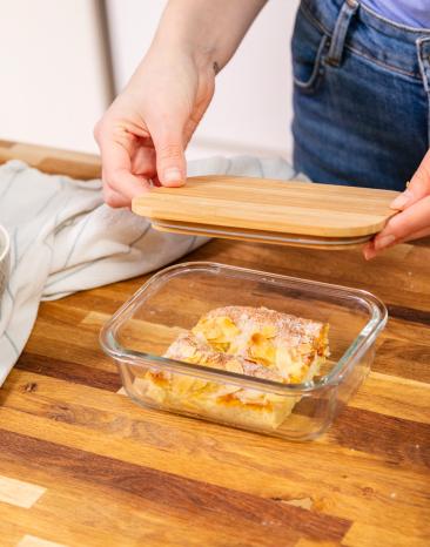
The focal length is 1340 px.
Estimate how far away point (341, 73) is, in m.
1.15
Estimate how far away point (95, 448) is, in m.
0.86
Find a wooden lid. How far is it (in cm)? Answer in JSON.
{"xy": [269, 207], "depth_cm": 89.1}
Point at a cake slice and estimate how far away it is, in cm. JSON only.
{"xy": [241, 356], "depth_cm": 88.0}
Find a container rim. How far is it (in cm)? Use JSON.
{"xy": [235, 377], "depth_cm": 83.5}
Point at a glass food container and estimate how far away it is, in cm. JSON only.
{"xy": [243, 290], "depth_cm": 97.1}
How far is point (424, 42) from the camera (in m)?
1.07
